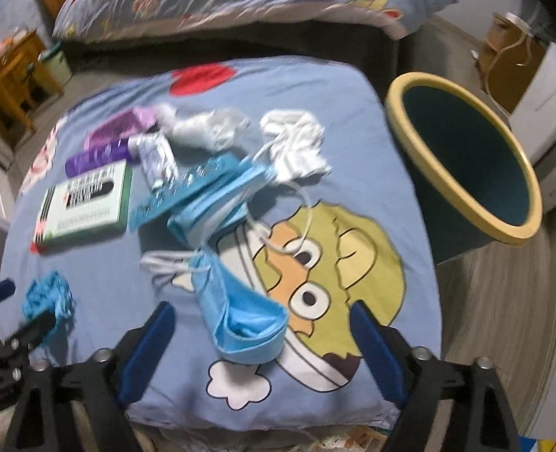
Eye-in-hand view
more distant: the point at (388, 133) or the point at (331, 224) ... point at (388, 133)
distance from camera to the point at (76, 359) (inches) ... 5.3
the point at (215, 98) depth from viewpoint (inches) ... 10.3
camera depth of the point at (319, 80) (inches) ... 10.7
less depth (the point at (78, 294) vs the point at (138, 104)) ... point at (78, 294)
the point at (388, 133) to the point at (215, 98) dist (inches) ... 8.0
